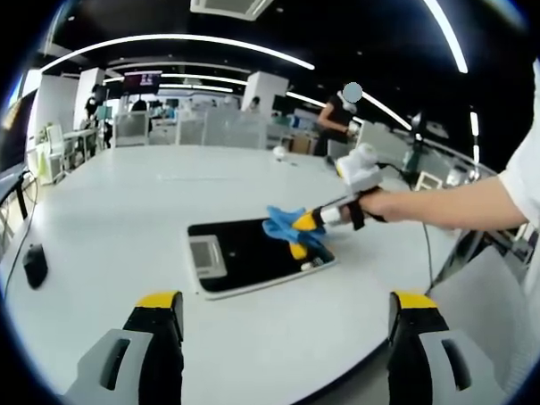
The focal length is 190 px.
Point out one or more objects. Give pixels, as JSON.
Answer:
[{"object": "white table", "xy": [100, 224]}]

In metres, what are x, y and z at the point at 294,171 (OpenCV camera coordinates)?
(0.116, -0.144, 0.872)

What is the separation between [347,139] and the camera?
1.569 m

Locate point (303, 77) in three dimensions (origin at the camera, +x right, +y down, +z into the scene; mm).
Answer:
(809, -3324, 4166)

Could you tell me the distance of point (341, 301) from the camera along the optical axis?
0.225 meters

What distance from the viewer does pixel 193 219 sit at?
1.146ft

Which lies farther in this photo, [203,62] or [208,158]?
[203,62]

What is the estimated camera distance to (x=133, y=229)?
0.903ft

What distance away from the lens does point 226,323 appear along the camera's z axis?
17.3 centimetres

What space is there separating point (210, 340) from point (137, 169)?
24.40 inches

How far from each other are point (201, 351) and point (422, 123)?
9.030 feet

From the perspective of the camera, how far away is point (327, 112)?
159.5 centimetres

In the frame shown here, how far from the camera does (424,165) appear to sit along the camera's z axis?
3.881 m

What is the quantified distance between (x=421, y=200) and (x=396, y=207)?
4.5cm

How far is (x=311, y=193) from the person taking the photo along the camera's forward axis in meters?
0.628

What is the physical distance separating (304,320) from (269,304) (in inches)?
1.90

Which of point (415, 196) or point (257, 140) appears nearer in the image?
point (415, 196)

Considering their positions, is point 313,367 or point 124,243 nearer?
point 313,367
